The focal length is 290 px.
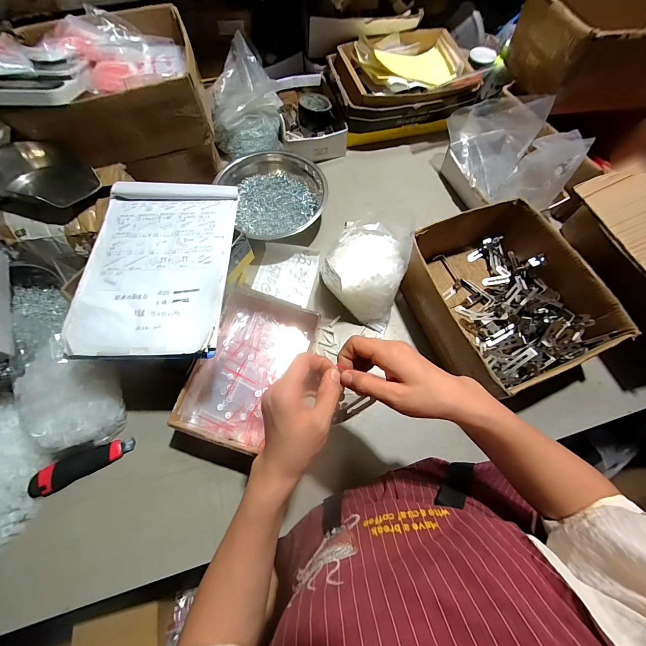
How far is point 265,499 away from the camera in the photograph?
0.953ft

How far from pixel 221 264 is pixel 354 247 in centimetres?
25.4

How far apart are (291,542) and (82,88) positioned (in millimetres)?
828

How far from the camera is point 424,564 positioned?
9.04 inches

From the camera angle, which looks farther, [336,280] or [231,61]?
[231,61]

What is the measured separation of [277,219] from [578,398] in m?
0.712

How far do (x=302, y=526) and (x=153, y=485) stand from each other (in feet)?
0.864

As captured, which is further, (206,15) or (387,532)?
(206,15)

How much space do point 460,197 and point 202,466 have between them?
0.788 meters

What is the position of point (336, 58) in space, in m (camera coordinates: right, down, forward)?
(0.033, -0.679, 0.743)

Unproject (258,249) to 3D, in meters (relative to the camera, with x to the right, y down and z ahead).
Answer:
(-0.142, -0.163, 0.644)

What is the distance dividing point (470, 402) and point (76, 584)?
61.0 cm

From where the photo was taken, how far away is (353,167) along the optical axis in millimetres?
743

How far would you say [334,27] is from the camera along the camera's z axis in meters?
0.710

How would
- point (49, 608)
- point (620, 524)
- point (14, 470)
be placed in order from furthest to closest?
1. point (14, 470)
2. point (49, 608)
3. point (620, 524)

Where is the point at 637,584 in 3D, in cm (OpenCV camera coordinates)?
(23.4, 19.5, 21.6)

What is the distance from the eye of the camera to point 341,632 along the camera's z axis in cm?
19.2

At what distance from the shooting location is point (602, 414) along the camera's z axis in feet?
1.760

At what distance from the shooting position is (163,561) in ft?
1.476

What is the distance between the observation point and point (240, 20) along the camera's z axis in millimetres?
733

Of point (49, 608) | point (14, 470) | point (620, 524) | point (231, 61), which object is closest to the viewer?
point (620, 524)

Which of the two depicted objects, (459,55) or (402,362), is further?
(459,55)

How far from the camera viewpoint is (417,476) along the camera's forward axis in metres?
0.400
